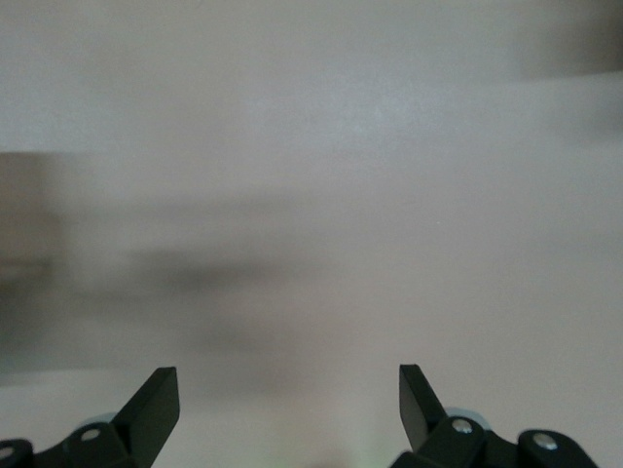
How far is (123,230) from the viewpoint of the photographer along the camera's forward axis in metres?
0.57

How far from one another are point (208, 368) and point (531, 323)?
1.737 feet

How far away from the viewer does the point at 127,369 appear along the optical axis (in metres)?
0.62

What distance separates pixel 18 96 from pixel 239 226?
360 millimetres

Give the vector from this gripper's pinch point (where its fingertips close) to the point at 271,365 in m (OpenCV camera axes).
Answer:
(-0.060, 0.153, 0.455)

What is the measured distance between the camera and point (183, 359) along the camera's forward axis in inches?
24.29

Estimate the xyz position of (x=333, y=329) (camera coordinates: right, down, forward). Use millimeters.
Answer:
(31, 150, 605)

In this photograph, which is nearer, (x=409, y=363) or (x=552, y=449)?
(x=552, y=449)

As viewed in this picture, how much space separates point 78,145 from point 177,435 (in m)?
0.50

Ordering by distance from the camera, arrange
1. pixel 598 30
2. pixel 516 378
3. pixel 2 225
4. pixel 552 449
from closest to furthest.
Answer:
pixel 552 449 → pixel 598 30 → pixel 2 225 → pixel 516 378

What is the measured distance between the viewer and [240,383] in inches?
24.68

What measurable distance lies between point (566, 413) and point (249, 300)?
1.874 ft

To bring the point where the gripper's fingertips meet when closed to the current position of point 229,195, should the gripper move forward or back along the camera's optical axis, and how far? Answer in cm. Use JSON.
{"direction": "forward", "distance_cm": 39.5}

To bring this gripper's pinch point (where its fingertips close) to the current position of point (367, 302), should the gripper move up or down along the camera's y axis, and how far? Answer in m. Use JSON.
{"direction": "down", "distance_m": 0.046}

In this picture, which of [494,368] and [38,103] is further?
[494,368]

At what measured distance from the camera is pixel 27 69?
520mm

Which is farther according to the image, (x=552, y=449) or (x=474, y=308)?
(x=474, y=308)

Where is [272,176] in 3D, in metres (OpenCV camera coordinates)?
(-0.061, -0.086, 0.552)

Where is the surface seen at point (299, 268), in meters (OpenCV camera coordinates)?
(-0.023, 0.051, 0.583)

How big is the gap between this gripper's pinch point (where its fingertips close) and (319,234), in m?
0.41

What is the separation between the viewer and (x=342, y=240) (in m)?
0.57

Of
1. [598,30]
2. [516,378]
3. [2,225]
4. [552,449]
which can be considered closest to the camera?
[552,449]

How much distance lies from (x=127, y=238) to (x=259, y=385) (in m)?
0.32

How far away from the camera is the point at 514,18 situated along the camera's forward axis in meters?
0.50

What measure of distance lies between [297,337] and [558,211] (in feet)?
1.46

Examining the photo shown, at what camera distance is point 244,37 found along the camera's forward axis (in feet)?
1.68

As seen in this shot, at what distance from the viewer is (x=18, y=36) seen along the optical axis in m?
0.51
